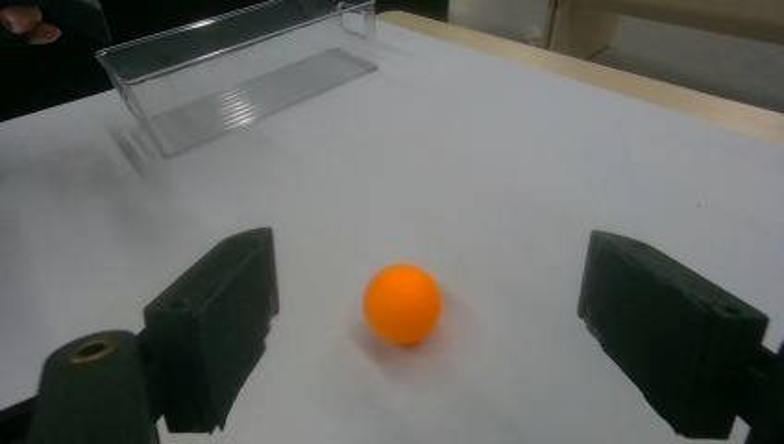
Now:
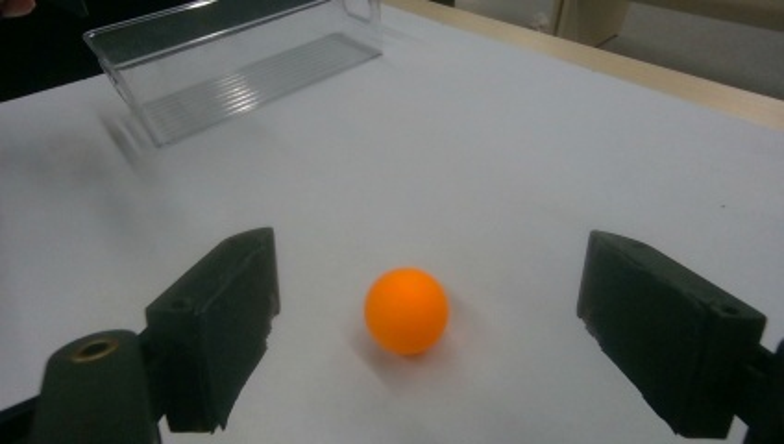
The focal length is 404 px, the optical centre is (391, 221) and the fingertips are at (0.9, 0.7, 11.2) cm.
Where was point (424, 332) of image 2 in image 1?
[419, 324]
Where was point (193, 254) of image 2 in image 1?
[198, 255]
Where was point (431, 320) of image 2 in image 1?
[426, 313]
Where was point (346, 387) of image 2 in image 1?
[346, 377]
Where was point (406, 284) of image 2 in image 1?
[402, 279]
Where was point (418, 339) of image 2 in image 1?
[414, 331]
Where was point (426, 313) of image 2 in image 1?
[421, 306]
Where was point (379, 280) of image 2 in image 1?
[377, 275]
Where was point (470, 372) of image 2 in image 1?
[464, 364]
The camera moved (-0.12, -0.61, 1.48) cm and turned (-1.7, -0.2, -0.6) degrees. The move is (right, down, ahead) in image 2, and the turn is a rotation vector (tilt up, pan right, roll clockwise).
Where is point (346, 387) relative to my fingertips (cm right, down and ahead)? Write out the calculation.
Same point in image 1: (346, 377)
Lens distortion: small
Without the rotation = (346, 377) rotated by (1.7, 0.2, 0.6) degrees = (346, 363)
Shift in y = 363 - 387 = -24 px
Pixels from centre = 363 - 221 = 142 px
Depth = (focal length * move down - pixels from centre * move ahead) / shift = (404 * (-0.61) - 142 * 1.48) / (-24) = (-246.44 - 210.16) / (-24) = -456.6 / (-24) = 19.0 cm
Right of the camera = (x - centre x) * depth / focal length = (346 - 391) * 19.0 / 404 = -2.1 cm
Down from the camera = (y - centre y) * depth / focal length = (387 - 221) * 19.0 / 404 = 7.8 cm
Offset = (right, down, depth) - fingertips = (-2.1, 7.8, 19.0) - (0.9, 0.7, 11.2) = (-3.0, 7.1, 7.8) cm
Between the fingers? no
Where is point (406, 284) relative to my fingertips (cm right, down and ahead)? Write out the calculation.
Same point in image 1: (402, 279)
Lens distortion: small
Without the rotation = (402, 279) rotated by (1.7, 0.2, 0.6) degrees = (403, 267)
Shift in y = 267 - 284 = -17 px
Pixels from centre = 267 - 221 = 46 px
Depth = (focal length * move down - pixels from centre * move ahead) / shift = (404 * (-0.61) - 46 * 1.48) / (-17) = (-246.44 - 68.08) / (-17) = -314.52 / (-17) = 18.5 cm
Right of the camera = (x - centre x) * depth / focal length = (406 - 391) * 18.5 / 404 = 0.7 cm
Down from the camera = (y - centre y) * depth / focal length = (284 - 221) * 18.5 / 404 = 2.9 cm
Offset = (right, down, depth) - fingertips = (0.7, 2.9, 18.5) - (0.9, 0.7, 11.2) = (-0.2, 2.2, 7.3) cm
Between the fingers? no
